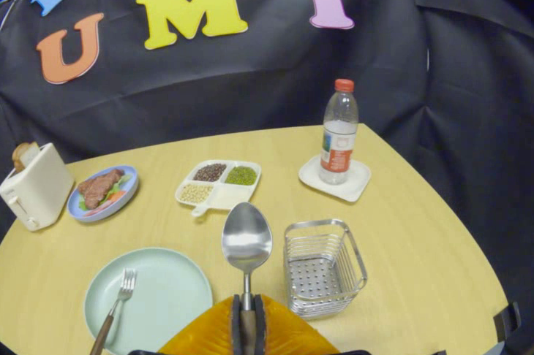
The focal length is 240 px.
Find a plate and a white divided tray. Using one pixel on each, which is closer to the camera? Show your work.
Plate: at (170, 285), depth ≈ 29.8 cm
White divided tray: at (219, 183), depth ≈ 46.8 cm
Comparison: 29.8 < 46.8
Answer: plate
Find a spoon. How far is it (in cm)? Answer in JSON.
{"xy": [246, 243], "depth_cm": 16.8}
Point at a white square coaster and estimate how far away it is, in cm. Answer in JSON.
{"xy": [352, 185], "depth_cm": 44.7}
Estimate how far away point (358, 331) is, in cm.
22.4
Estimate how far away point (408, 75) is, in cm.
66.0
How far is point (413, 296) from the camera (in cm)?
24.7
